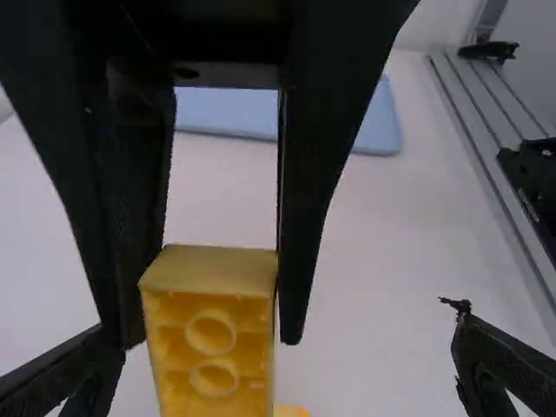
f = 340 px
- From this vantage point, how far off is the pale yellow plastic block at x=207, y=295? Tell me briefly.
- Depth: 7.6 cm.
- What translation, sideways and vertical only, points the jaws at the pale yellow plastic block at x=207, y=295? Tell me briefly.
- 1.8 cm left and 2.2 cm up.
